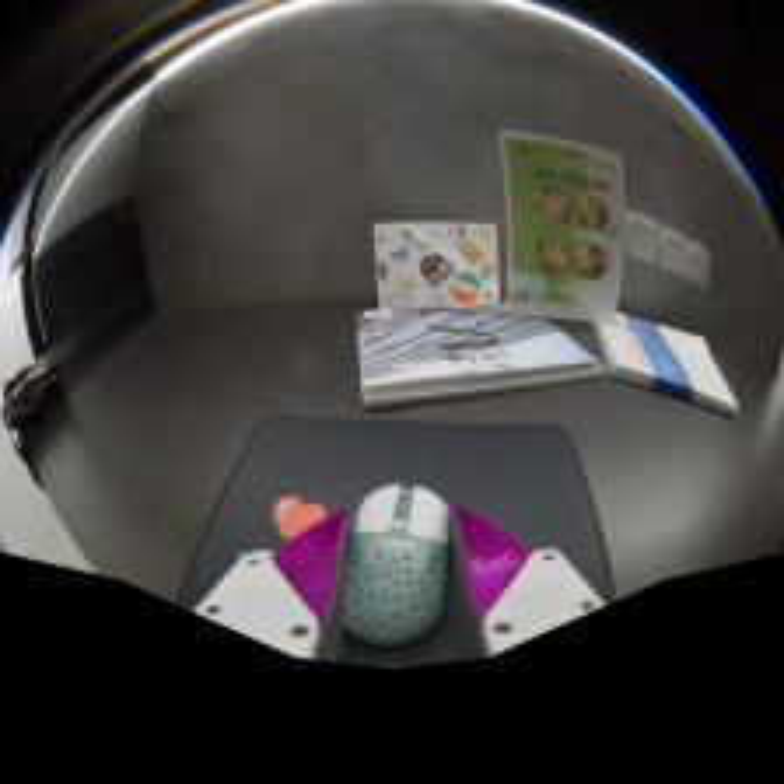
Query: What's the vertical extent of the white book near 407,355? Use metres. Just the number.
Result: 0.023
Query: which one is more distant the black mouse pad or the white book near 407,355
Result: white book
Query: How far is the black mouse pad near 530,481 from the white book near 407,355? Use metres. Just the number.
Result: 0.205
